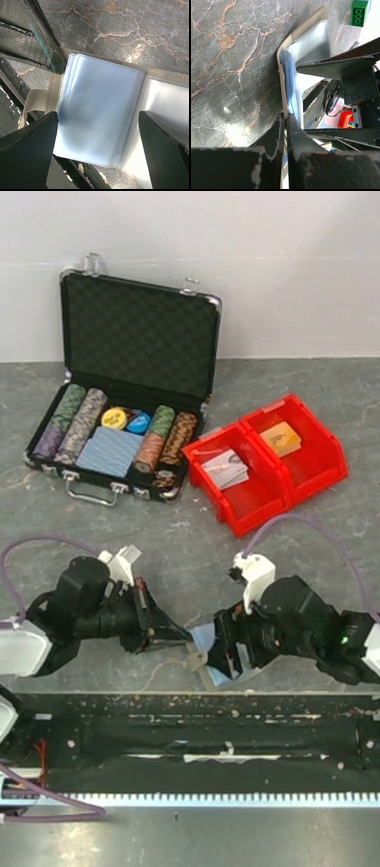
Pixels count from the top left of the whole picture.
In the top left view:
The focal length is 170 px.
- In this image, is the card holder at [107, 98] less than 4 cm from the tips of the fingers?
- Yep.
